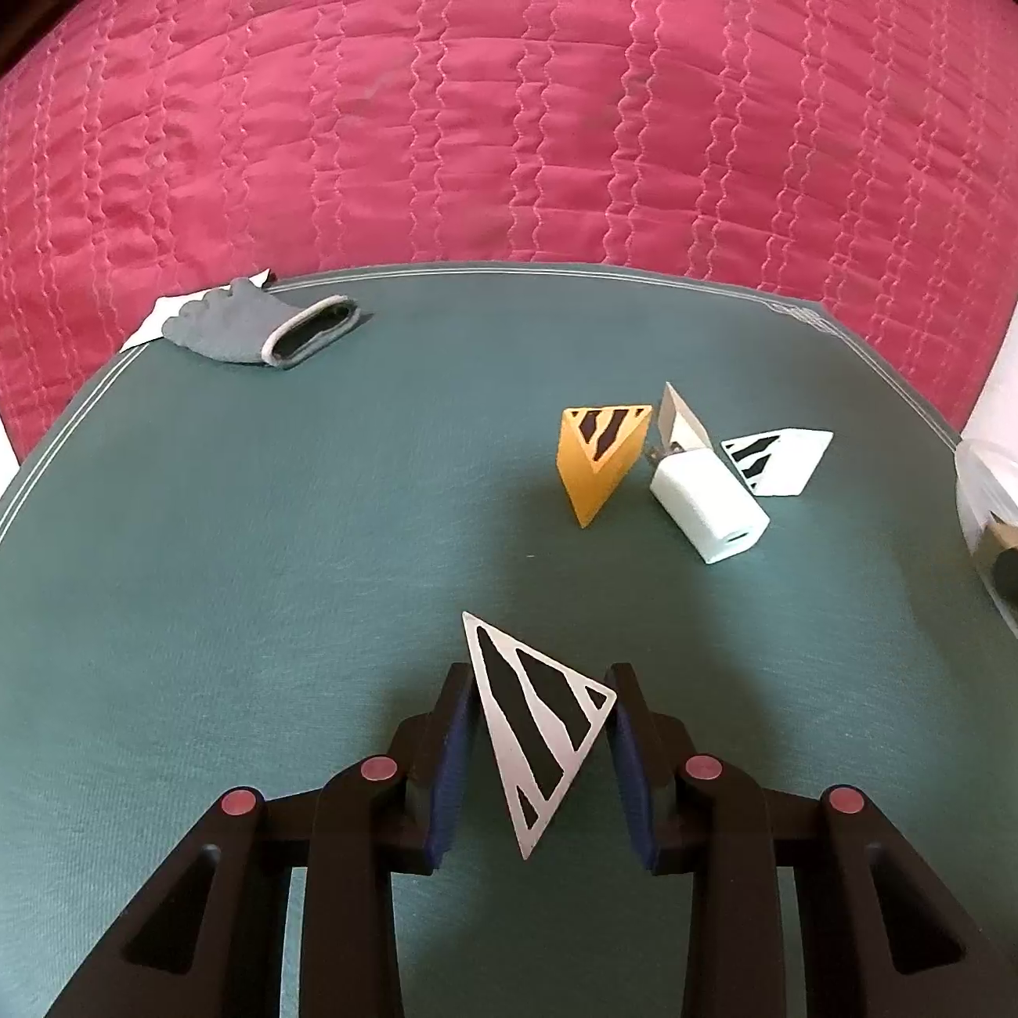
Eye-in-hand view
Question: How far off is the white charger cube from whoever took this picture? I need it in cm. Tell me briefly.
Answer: 17.5 cm.

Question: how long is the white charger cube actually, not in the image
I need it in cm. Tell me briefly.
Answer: Looks like 4.8 cm.

